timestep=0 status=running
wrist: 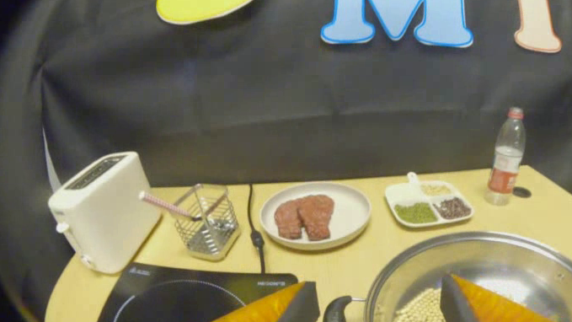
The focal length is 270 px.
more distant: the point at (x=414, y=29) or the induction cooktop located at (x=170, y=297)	point at (x=414, y=29)
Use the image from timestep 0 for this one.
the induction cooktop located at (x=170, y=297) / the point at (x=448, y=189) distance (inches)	23.0
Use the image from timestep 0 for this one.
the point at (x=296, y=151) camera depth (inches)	25.9
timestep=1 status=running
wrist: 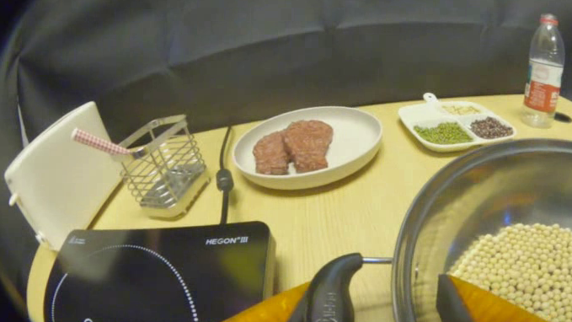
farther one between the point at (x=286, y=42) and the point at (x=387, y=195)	point at (x=286, y=42)
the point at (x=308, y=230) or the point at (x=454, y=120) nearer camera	point at (x=308, y=230)
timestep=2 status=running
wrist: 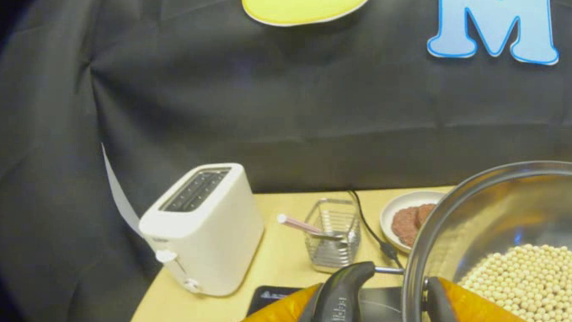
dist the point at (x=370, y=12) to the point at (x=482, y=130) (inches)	16.5
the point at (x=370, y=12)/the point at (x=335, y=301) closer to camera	point at (x=335, y=301)
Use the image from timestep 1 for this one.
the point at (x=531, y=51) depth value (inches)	10.7
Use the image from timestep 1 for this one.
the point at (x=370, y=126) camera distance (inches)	15.3
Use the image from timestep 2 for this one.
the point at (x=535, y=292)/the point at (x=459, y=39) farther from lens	point at (x=459, y=39)
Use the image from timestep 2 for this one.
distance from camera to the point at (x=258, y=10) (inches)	20.8
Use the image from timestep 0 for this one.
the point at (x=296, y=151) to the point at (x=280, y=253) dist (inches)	11.7
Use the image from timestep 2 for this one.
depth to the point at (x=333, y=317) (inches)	3.7
